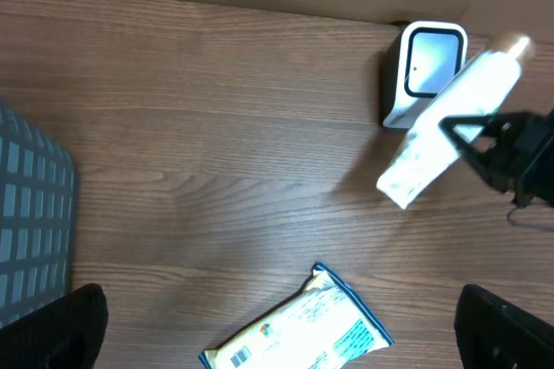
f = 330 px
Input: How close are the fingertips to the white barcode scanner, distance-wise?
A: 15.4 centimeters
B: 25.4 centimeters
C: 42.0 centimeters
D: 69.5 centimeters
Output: C
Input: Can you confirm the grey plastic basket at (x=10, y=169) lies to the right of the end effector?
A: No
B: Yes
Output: A
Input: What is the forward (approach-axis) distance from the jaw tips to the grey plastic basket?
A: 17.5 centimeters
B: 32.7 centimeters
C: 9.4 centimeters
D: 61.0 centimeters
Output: A
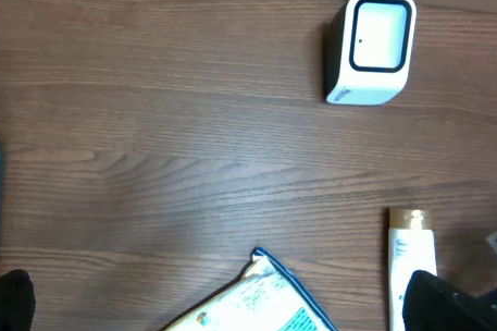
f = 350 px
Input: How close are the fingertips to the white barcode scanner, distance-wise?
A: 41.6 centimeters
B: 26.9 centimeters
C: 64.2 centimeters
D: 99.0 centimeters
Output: A
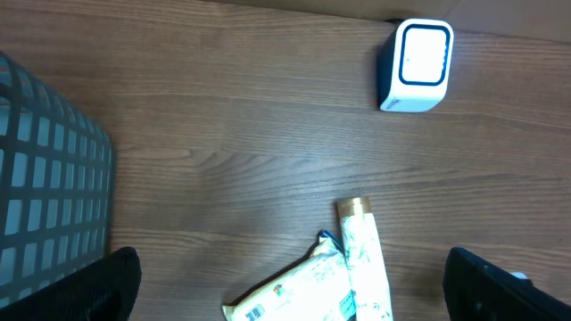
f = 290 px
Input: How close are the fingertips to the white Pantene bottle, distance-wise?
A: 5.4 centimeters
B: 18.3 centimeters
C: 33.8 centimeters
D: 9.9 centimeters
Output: C
